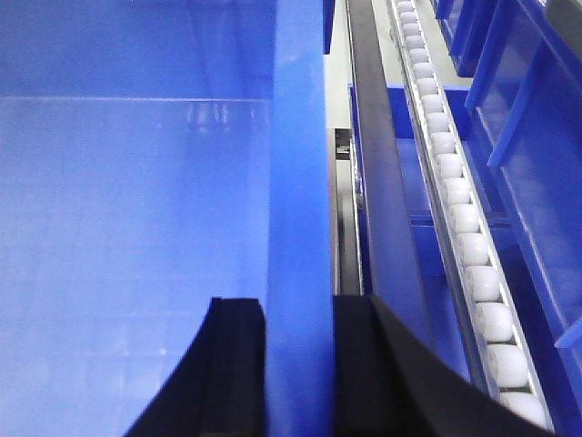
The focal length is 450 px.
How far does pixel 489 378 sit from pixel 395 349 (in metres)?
0.306

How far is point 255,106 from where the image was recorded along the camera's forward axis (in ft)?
1.100

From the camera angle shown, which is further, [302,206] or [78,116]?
[78,116]

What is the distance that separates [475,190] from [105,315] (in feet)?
1.167

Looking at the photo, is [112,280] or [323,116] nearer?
[323,116]

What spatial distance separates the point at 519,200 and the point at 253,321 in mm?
407

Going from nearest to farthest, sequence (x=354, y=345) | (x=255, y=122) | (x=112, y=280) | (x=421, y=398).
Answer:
1. (x=421, y=398)
2. (x=354, y=345)
3. (x=112, y=280)
4. (x=255, y=122)

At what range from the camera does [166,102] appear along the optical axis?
0.326 meters

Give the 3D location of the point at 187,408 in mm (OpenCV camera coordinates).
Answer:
(-17, 33, 73)

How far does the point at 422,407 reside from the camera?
6.7 centimetres

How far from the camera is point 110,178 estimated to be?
0.963 feet

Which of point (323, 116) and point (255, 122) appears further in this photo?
point (255, 122)

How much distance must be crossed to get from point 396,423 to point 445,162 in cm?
44.1

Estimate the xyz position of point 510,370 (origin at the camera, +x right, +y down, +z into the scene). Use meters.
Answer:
(0.166, 0.125, 0.340)

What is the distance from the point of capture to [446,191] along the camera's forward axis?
45.7cm

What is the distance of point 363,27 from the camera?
586 mm

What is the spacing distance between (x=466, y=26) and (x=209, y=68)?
47.5cm

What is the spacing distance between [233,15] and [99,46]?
0.295ft

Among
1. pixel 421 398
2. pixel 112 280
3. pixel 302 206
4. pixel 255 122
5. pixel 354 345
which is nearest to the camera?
pixel 421 398

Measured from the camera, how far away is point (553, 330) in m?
0.356

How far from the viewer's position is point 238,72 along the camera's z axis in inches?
12.10

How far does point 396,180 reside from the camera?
15.50 inches

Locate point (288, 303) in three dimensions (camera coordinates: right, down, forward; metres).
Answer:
(0.000, 0.024, 0.106)
